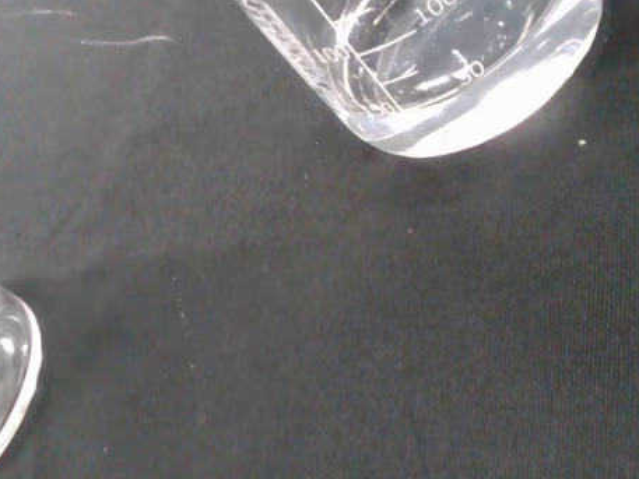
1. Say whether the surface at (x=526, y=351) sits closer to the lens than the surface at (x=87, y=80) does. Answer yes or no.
Yes.
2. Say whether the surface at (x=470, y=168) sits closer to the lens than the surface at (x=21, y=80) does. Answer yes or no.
Yes.
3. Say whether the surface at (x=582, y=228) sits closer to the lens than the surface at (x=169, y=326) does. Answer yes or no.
Yes.
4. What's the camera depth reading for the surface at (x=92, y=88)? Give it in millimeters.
297 millimeters.
